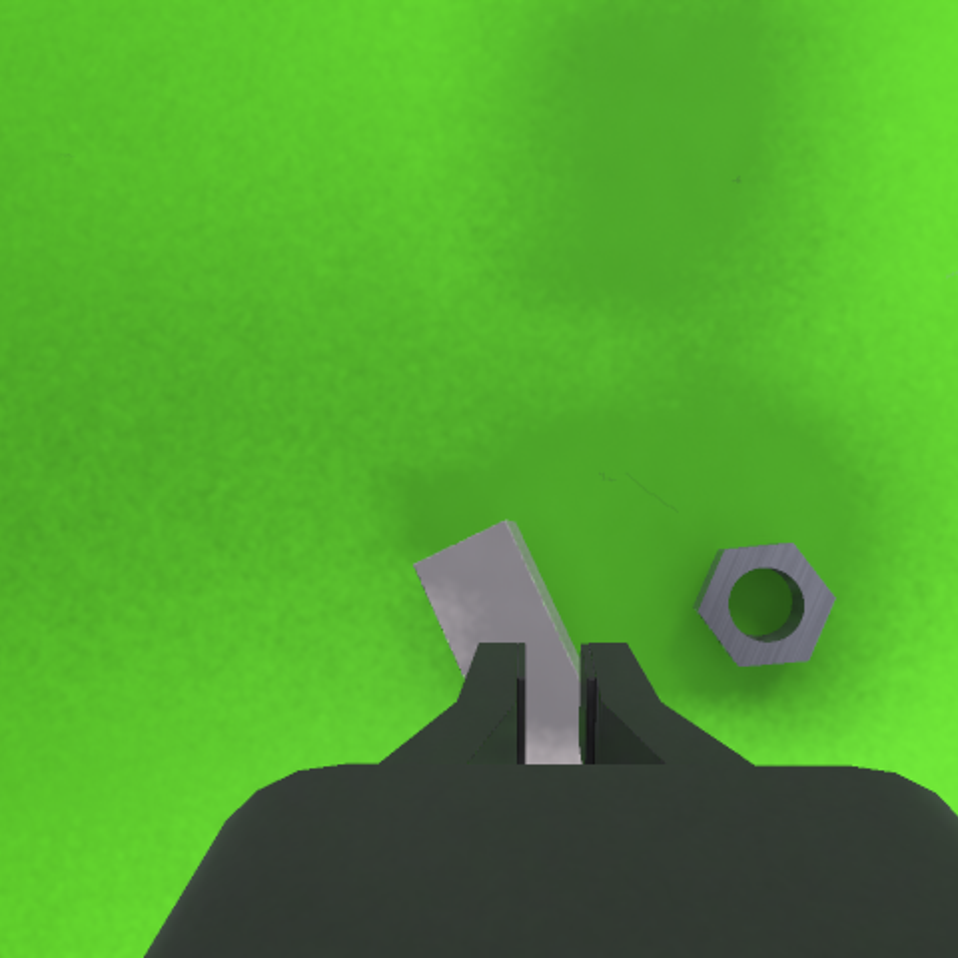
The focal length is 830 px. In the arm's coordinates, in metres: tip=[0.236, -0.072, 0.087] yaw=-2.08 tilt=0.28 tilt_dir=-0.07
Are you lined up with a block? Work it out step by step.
Block: at (509, 607)
Going straight down, the gripper lands at: (568, 659)
Offset right in the image ≈ -0.013 m
Offset up in the image ≈ 0.011 m
Image right, in the arm's axes = (cos(yaw), sin(yaw)) = (cos(-2.08), sin(-2.08)) = (-0.487, -0.873)
Image up, in the arm's axes = (-sin(yaw), cos(yaw)) = (0.873, -0.487)
Move = offset right × image right + offset up × image up = -0.013 × (-0.487, -0.873) + 0.011 × (0.873, -0.487) = (0.016, 0.006) m
Goal = tip + move = (0.236, -0.072) + (0.016, 0.006) = (0.252, -0.066) m
Length of the move = √(0.016² + 0.006²) = 0.017 m
Lined up (within 0.02 m)? 0.017 < 0.02, so yes
